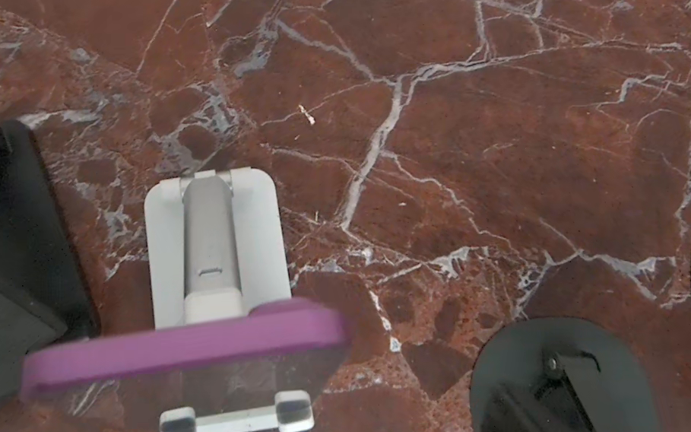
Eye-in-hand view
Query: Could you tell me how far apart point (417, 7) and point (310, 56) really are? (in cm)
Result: 6.5 centimetres.
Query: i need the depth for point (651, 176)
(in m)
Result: 0.299 metres.
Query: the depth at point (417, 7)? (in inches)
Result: 11.2 inches.
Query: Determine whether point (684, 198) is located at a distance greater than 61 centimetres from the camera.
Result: No.
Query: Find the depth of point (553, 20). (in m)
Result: 0.297 metres.
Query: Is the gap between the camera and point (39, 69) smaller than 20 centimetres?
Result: No.
